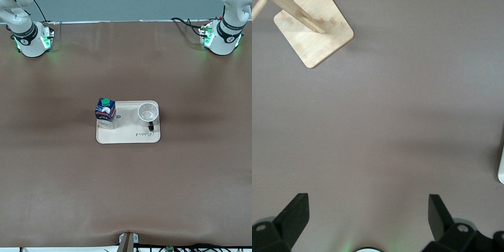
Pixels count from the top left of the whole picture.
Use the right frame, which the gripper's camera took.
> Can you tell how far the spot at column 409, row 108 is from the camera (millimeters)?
590 millimeters
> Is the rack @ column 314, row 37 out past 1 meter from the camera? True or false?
false
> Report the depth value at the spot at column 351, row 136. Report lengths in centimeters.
61.2 centimeters
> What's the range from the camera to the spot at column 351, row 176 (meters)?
0.637 meters
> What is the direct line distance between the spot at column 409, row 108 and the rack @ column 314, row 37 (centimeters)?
32.8 centimeters
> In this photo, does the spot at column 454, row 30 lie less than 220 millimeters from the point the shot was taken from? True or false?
false
